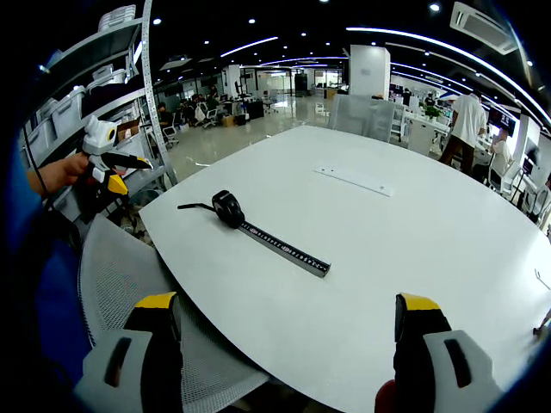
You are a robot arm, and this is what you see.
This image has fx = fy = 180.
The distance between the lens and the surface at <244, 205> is 0.536 m.
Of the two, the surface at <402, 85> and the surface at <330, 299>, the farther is the surface at <402, 85>.
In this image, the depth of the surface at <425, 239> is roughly 0.380 m.
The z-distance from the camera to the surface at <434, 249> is 0.350 m.
